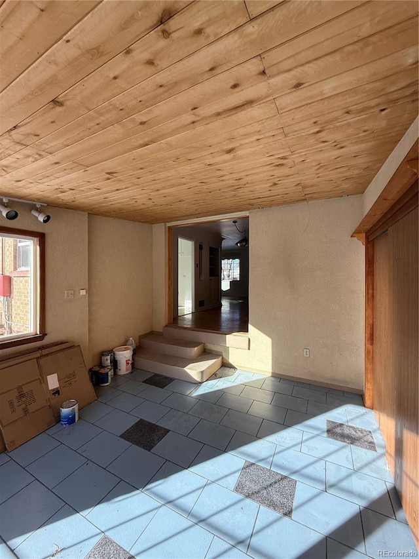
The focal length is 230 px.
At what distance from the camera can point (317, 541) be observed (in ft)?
4.33

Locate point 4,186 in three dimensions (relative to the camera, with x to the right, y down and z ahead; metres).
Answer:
(-1.96, -0.89, 2.17)

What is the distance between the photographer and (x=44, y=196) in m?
2.52

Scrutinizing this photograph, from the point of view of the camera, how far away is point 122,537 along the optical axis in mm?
1343

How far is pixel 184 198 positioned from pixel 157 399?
2488mm

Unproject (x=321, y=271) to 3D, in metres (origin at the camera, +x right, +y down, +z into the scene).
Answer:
(1.50, -0.11, 3.05)

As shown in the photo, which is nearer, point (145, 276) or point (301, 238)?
point (301, 238)

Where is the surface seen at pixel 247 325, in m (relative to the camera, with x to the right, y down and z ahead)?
(0.74, 0.90, 4.46)

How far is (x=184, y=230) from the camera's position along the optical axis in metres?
5.59

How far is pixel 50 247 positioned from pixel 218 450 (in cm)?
298

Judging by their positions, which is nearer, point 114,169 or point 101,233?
point 114,169

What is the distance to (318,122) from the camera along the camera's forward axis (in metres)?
1.29

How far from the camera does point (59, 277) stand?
298cm

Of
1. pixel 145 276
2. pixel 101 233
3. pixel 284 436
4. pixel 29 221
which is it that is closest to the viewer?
pixel 284 436

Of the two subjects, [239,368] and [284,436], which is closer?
[284,436]

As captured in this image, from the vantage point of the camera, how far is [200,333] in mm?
3961

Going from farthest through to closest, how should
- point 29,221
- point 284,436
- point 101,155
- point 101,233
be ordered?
point 101,233 → point 29,221 → point 284,436 → point 101,155

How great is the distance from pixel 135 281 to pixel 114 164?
2.65 metres

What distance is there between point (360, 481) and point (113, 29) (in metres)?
2.91

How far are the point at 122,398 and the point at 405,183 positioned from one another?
339 cm

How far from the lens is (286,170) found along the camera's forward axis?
6.49 feet

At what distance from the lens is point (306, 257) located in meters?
3.14

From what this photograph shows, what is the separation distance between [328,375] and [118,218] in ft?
13.0
